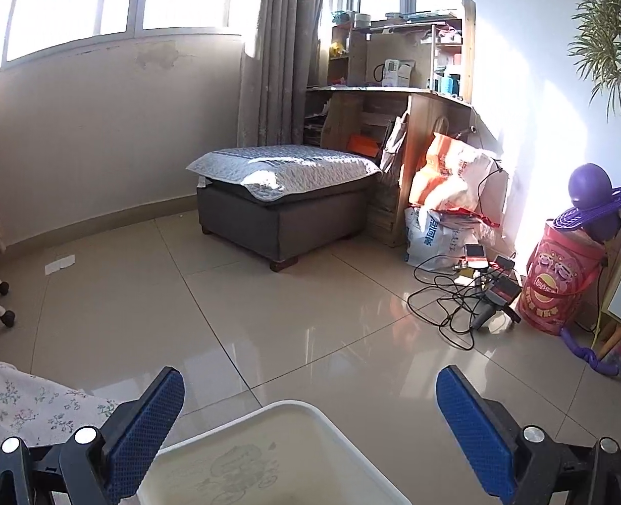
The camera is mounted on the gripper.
**Question:** Between the surface at (526, 268) and the surface at (365, 358), which is at greater depth?
**Answer:** surface at (526, 268)

**Question:** Give the depth of the surface at (493, 271) relative to the camera. Use meters. Just the number.
**Answer:** 1.00

**Question:** Relative to the camera, is the surface at (566, 333) nearer than the surface at (171, 149)? (yes/no)
**Answer:** yes

**Question:** What's the depth to the surface at (219, 397)? Use meters. Just the number.
**Answer:** 0.61

